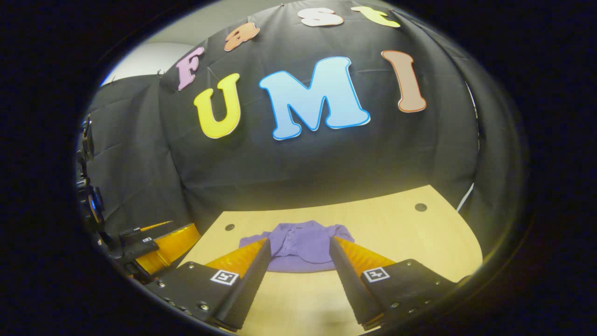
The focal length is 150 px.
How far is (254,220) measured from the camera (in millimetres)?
645

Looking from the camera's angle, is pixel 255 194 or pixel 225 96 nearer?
pixel 225 96

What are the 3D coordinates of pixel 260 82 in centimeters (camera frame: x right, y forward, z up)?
(-15.0, 47.6, 39.2)

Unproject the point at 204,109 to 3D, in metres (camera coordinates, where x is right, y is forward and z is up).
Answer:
(-0.459, 0.568, 0.340)

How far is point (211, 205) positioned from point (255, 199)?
0.381 metres

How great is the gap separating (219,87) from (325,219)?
0.796m

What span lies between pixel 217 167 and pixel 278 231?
0.474 m

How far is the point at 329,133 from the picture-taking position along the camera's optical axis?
504mm

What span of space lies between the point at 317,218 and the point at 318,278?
0.295 meters

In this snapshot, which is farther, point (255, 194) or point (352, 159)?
point (255, 194)

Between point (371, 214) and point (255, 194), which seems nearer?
point (371, 214)

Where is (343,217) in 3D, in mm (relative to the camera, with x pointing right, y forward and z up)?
(174, 544, -201)

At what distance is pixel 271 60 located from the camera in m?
0.434

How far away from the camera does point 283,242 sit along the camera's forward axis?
47.3 cm

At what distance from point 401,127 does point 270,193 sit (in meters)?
0.646

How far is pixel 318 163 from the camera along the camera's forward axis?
0.566 m

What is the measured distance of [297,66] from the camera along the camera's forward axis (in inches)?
16.89

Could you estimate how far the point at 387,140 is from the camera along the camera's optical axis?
0.481 meters

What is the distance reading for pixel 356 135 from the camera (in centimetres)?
48.8

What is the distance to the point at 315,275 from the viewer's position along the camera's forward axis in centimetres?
31.3

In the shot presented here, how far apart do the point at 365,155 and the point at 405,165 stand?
7.78 inches
